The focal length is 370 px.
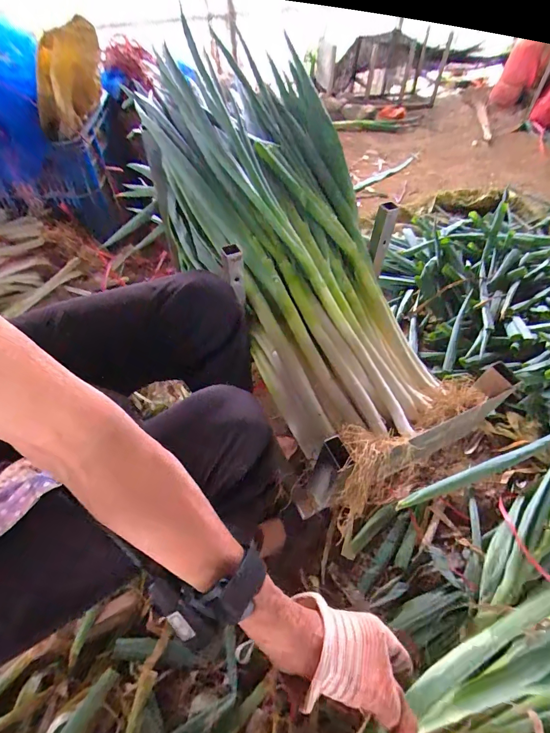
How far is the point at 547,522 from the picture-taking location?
644mm

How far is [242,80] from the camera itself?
31.61 inches

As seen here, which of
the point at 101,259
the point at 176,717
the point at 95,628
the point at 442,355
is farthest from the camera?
the point at 101,259

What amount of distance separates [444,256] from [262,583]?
106.2 centimetres

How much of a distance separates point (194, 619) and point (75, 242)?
963 mm

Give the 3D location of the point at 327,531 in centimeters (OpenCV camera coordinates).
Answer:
(9.7, 30.5, 67.7)

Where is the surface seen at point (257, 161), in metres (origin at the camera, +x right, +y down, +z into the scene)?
(-0.030, -0.349, 0.623)

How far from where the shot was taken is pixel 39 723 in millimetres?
488

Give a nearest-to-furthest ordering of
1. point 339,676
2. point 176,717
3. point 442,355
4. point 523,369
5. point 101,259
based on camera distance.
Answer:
1. point 339,676
2. point 176,717
3. point 523,369
4. point 442,355
5. point 101,259

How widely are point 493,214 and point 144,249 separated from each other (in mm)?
1051

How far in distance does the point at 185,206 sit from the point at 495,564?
797mm

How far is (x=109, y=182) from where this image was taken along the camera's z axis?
1067 mm

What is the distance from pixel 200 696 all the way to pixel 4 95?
1267 mm

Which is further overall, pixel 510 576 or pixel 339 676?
pixel 510 576

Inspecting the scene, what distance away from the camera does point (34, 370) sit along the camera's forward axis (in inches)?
9.34

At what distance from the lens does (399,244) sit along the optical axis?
120.5 cm

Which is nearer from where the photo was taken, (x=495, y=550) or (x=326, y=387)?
(x=326, y=387)

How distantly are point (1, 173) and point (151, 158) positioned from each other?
1.574ft

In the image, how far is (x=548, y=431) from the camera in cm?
77.0

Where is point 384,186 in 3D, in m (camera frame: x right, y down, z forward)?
(0.420, -0.693, 1.406)

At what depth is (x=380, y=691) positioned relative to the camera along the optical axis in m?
0.28

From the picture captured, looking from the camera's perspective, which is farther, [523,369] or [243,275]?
[523,369]

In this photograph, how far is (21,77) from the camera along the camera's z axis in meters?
0.85
